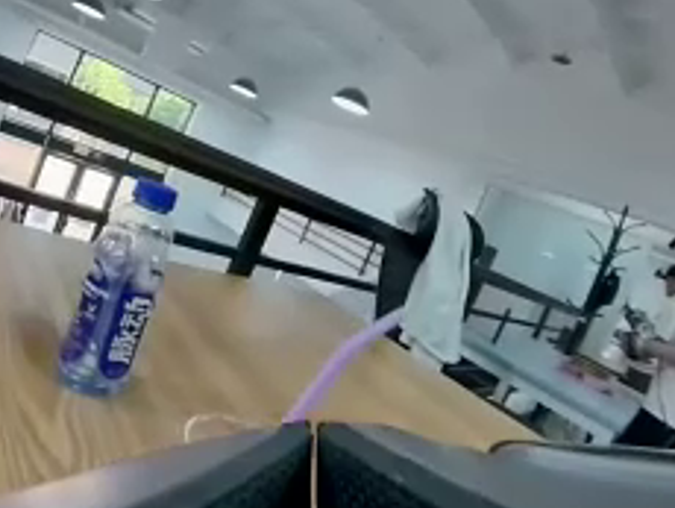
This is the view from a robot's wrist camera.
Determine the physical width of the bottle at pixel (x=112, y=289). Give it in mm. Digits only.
69
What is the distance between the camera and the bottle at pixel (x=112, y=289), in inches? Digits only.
14.6
